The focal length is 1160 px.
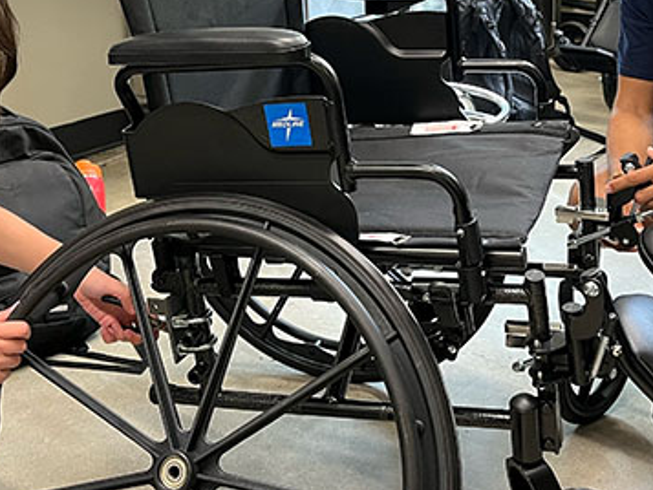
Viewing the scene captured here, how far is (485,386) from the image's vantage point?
6.82 ft

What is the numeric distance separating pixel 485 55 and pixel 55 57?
128 centimetres

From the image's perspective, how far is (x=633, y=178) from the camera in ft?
5.40

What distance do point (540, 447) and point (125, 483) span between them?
482 mm

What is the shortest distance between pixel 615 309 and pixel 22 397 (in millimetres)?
1124

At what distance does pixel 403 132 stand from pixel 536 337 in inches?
24.9

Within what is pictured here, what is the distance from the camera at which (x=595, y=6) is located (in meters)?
4.18

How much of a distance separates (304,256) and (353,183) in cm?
19

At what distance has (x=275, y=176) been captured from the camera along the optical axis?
55.8 inches

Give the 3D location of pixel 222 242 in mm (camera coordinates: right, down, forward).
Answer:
(-132, -4, 1464)

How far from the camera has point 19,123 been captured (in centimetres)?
241

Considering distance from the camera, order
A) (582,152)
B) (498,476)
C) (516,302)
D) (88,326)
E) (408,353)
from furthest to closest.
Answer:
(582,152)
(88,326)
(498,476)
(516,302)
(408,353)

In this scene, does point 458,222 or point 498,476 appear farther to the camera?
point 498,476

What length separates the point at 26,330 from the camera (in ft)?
4.31

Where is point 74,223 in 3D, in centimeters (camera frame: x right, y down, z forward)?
(-51, -4, 233)

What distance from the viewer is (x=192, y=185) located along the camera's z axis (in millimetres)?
1475

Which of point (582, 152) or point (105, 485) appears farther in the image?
point (582, 152)

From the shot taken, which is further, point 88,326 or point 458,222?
point 88,326

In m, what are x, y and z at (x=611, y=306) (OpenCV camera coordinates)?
(0.37, 0.08, 1.52)

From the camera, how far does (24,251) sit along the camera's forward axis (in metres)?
1.60

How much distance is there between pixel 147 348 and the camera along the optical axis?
1.42 m

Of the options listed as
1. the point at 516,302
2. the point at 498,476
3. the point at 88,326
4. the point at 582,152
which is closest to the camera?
the point at 516,302

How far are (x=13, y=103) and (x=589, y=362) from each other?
7.64 ft
